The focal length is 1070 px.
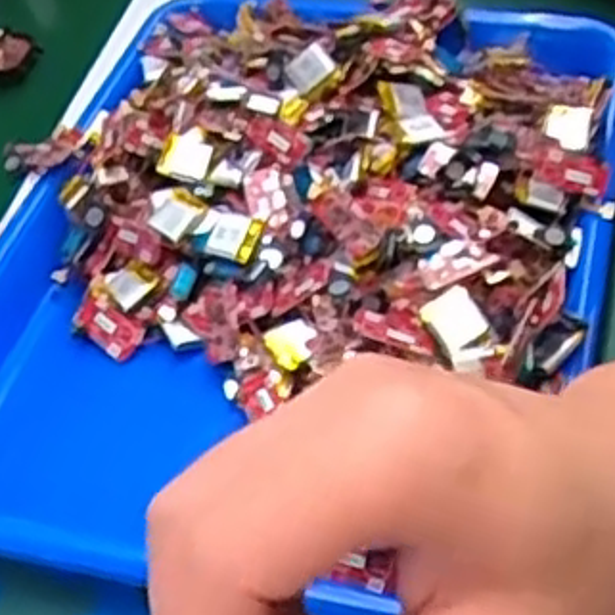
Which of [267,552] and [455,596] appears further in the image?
[455,596]

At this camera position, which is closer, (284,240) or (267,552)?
(267,552)

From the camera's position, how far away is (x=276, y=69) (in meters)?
0.466

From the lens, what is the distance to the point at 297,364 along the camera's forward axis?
0.404 m

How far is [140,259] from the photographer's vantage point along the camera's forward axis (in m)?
0.449

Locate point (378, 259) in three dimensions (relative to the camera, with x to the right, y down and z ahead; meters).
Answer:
(0.027, -0.018, 0.403)

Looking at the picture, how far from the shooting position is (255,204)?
440mm

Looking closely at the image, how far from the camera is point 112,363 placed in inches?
17.18

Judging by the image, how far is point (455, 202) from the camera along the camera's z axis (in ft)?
1.369

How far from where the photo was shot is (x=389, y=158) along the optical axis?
0.434m

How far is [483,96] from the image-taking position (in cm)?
47.5

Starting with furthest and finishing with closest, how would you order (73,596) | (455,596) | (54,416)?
(54,416), (73,596), (455,596)

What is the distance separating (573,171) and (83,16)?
94.2 cm

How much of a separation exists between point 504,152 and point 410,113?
4.9cm

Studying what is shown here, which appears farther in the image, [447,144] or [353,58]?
[353,58]

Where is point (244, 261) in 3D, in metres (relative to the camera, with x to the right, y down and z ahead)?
(-0.025, -0.019, 0.431)

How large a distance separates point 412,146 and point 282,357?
0.103m

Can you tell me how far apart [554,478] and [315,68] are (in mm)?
299

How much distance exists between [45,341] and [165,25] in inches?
7.52

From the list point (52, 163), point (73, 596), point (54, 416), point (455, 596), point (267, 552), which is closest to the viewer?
point (267, 552)

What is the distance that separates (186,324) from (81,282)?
5.9 cm

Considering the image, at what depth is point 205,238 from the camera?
436 mm

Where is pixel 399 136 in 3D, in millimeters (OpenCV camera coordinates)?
(38, -71, 447)
